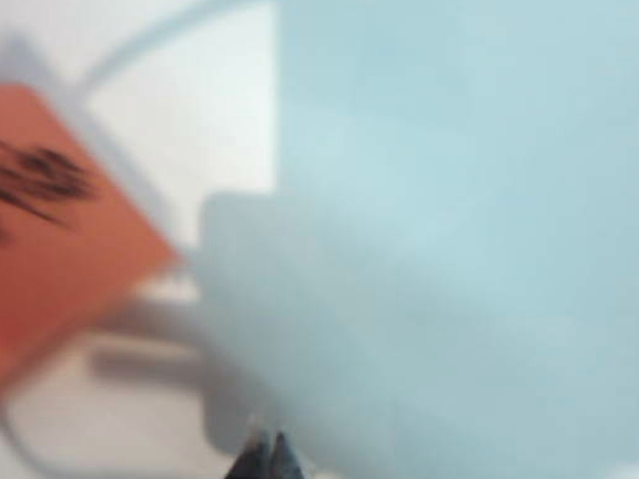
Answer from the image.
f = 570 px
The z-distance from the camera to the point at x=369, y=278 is 4.5 in.
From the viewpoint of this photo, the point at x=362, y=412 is 4.9 in away.
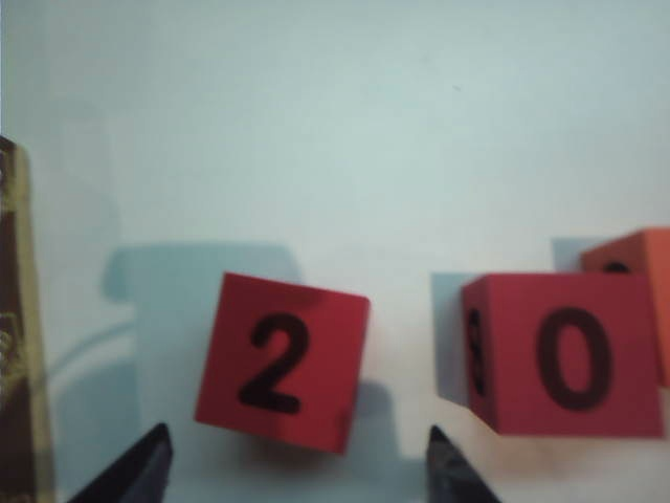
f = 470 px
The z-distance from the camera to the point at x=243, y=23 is 9.3 in.
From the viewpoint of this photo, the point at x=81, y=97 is 9.3 in away.
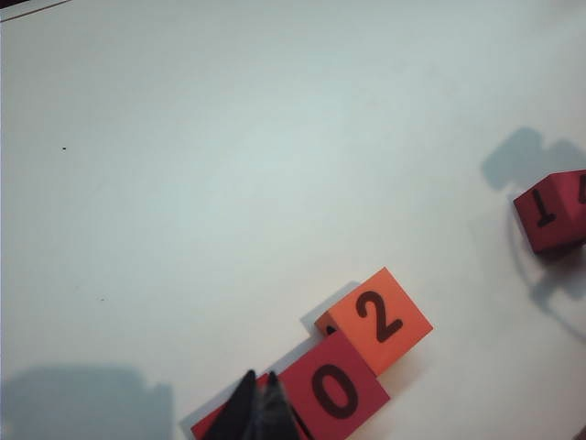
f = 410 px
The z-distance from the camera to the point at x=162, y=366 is 11.3 in.
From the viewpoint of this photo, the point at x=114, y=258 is 12.2 in away.
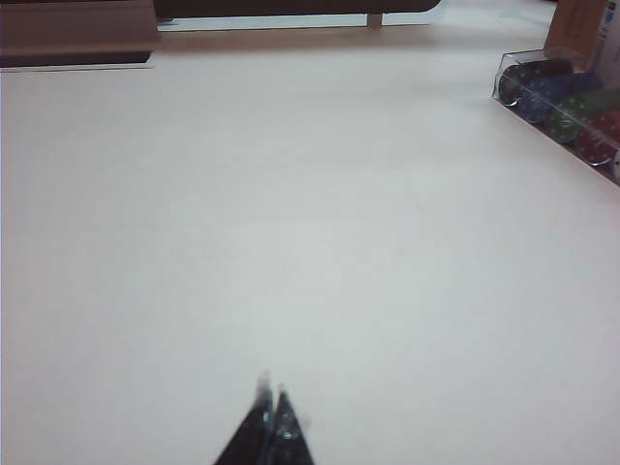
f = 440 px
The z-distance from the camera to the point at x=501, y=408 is 8.1 in.
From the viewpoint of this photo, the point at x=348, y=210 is 12.9 in away.
